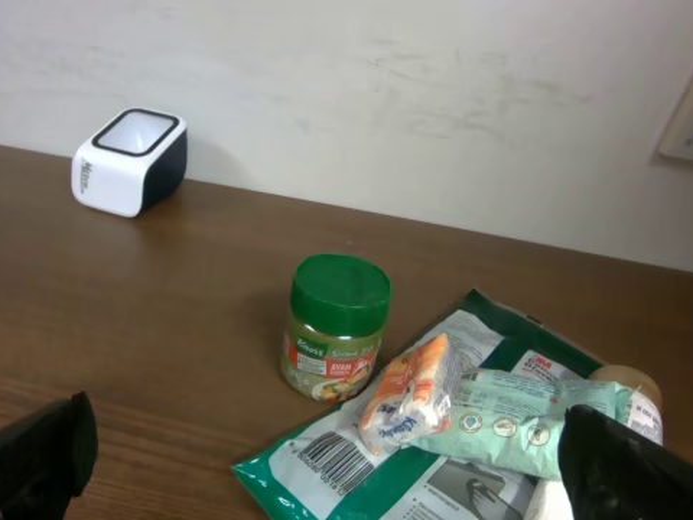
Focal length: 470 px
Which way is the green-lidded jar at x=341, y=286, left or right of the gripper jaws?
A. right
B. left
A
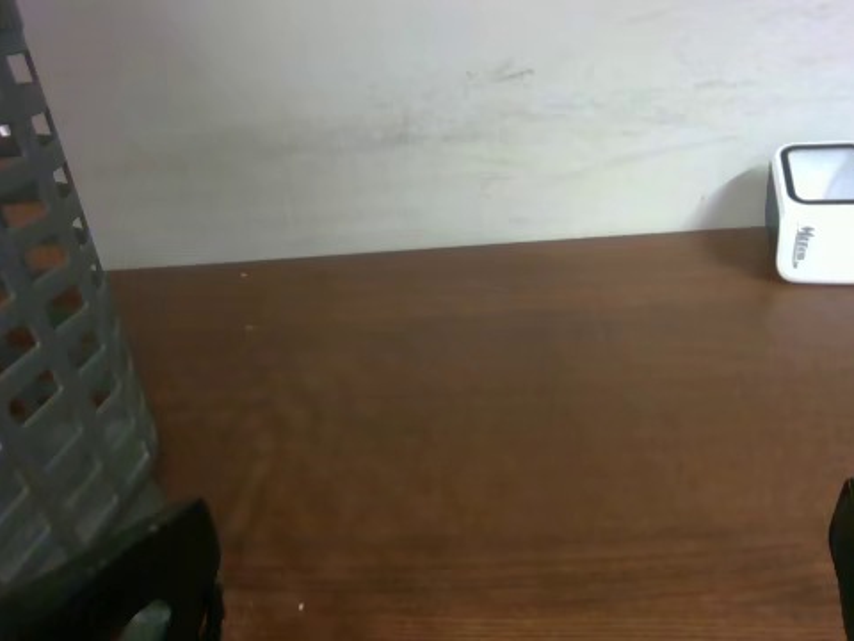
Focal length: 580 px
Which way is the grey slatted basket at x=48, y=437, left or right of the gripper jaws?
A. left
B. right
A
